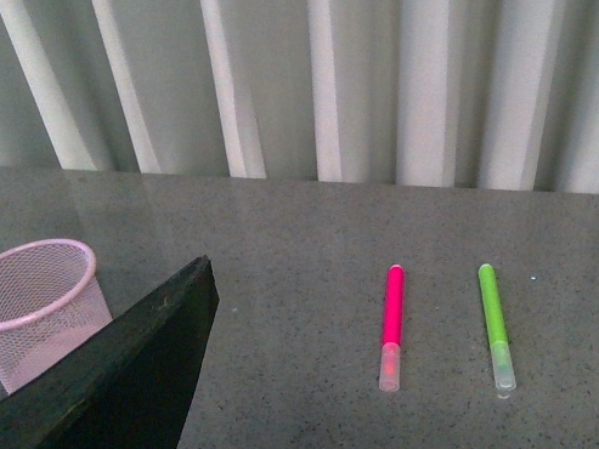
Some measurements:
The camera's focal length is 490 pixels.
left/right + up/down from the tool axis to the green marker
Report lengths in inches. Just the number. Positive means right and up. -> [4.1, -10.3]
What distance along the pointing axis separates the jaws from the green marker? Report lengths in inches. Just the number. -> 8.7
